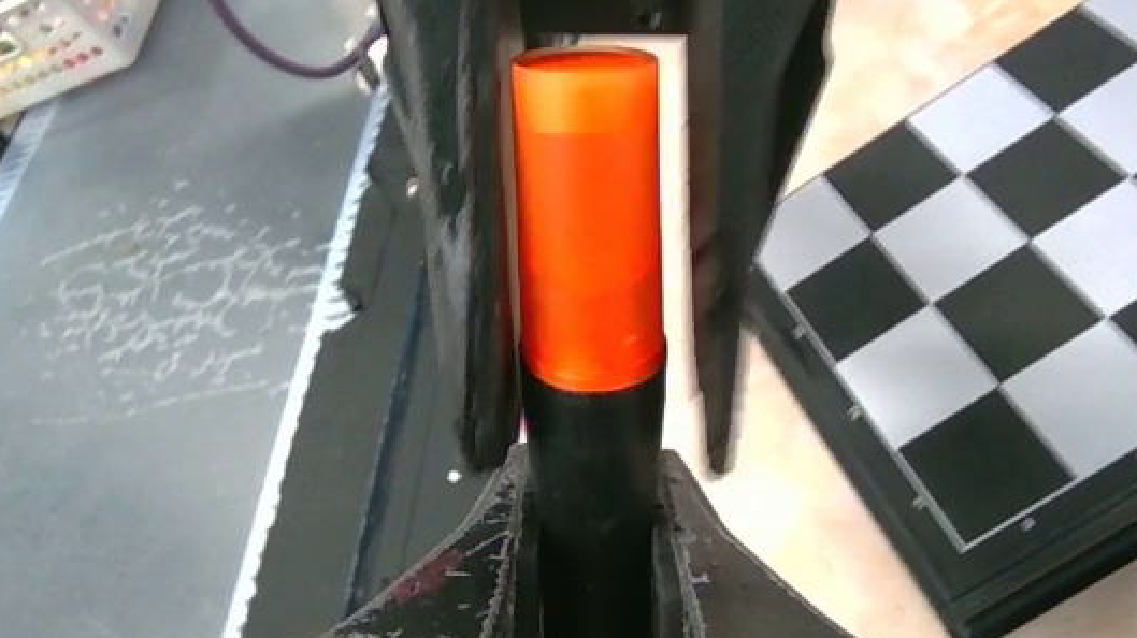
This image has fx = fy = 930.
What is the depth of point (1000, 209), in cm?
29.7
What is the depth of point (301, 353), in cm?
45.7
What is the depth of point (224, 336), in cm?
49.0
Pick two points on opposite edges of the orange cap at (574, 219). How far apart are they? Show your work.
Physical size ≈ 1.4 cm
Opposite edges: (520, 221), (659, 218)
Size in pixels = √((659 - 520)² + (221 - 218)²) = 139 px
